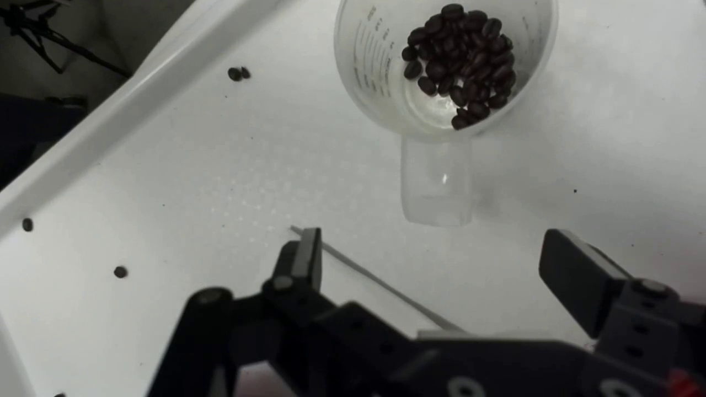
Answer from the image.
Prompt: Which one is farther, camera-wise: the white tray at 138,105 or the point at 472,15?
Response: the white tray at 138,105

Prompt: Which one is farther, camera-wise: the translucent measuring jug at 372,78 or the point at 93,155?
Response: the point at 93,155

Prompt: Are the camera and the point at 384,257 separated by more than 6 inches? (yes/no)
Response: yes

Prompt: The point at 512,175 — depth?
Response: 228 millimetres

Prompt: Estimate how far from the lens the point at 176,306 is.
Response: 305 millimetres

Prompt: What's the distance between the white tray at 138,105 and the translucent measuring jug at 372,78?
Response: 178 millimetres

